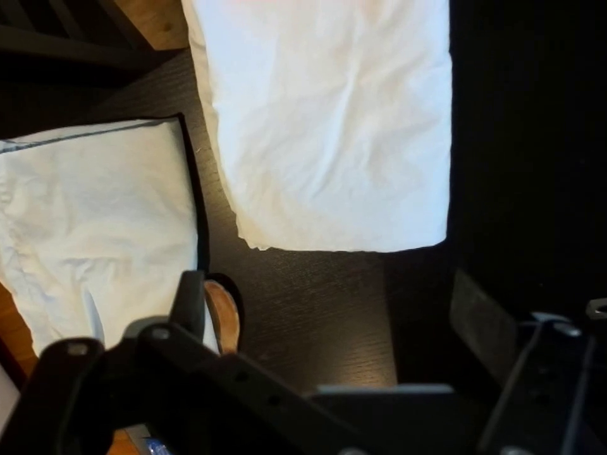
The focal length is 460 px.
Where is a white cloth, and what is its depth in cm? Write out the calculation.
Location: (336, 133)
Opposite edges: (206, 126), (451, 126)
Apparent size = 451 - 206 = 245 px
True size: about 18.4 cm
Depth = focal length * true size / apparent size = 460 * 18.4 / 245 = 34.5 cm
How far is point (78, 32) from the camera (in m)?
0.62
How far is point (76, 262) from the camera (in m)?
0.49
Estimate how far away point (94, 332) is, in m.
0.52
